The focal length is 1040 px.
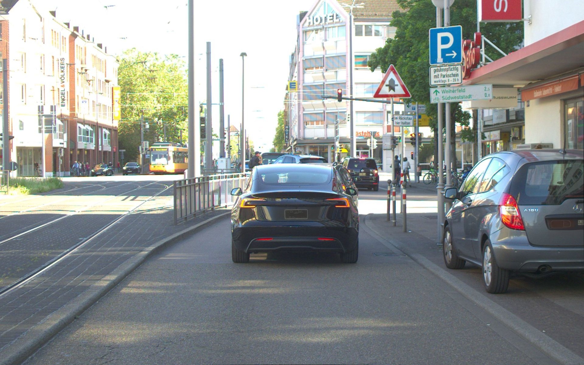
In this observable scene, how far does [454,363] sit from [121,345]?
2.77 meters

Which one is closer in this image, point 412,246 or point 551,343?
point 551,343

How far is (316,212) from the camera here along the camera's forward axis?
1421 centimetres

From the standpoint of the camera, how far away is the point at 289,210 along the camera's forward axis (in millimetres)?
14096

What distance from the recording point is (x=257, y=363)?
789cm

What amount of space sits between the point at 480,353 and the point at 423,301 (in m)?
2.95

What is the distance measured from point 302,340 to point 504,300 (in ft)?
10.1

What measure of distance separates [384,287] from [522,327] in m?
3.30

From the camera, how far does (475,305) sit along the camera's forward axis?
36.2 ft

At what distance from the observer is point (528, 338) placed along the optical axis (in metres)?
9.00

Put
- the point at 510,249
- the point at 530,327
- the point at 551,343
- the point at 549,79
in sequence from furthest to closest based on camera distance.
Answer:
the point at 549,79 > the point at 510,249 > the point at 530,327 > the point at 551,343

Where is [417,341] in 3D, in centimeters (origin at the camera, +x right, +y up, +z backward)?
(109, -137, -885)

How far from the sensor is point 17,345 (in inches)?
321

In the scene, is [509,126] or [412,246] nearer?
[412,246]

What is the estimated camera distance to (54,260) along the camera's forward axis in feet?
50.2

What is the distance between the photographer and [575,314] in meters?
10.1

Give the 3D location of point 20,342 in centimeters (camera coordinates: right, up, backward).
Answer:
(-215, -129, -832)

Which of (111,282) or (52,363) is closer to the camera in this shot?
(52,363)

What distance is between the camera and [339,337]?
9.05 m

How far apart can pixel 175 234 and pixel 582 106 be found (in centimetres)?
980

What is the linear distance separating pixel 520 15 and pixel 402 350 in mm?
18832

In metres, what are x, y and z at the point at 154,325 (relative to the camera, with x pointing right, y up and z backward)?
(-1.27, -1.36, -9.79)

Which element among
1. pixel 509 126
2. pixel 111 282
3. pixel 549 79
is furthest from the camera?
pixel 509 126
